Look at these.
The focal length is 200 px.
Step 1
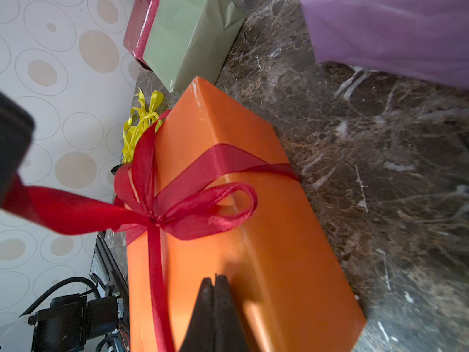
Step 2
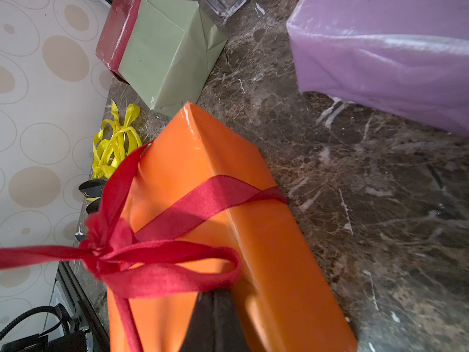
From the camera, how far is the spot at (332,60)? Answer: 13.0 centimeters
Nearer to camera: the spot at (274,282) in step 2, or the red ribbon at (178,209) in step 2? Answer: The spot at (274,282) in step 2
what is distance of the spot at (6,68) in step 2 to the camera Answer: 40.4 centimeters
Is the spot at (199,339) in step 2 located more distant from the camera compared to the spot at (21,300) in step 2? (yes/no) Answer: No
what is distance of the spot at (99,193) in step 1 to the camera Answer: 60.1 centimeters
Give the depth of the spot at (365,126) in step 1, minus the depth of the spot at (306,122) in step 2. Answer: -3.3 centimeters
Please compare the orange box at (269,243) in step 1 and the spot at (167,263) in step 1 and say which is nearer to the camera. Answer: The orange box at (269,243) in step 1
